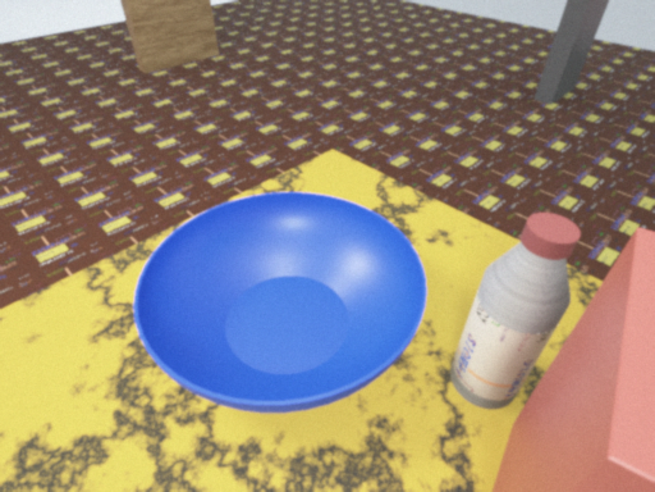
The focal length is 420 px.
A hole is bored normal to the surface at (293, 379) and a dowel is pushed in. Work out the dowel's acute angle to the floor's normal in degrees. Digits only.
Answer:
28
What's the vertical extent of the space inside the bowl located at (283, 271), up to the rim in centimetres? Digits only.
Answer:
6.5
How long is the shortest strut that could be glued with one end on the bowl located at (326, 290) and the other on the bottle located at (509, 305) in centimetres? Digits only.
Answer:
3.4
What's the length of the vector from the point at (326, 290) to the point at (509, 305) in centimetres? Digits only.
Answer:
20.1
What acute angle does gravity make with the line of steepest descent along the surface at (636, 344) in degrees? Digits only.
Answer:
90
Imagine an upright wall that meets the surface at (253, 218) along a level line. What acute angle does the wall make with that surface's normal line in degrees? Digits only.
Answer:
60
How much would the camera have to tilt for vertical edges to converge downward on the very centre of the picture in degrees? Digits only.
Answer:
49
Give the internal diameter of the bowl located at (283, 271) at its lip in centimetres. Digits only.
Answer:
23.8
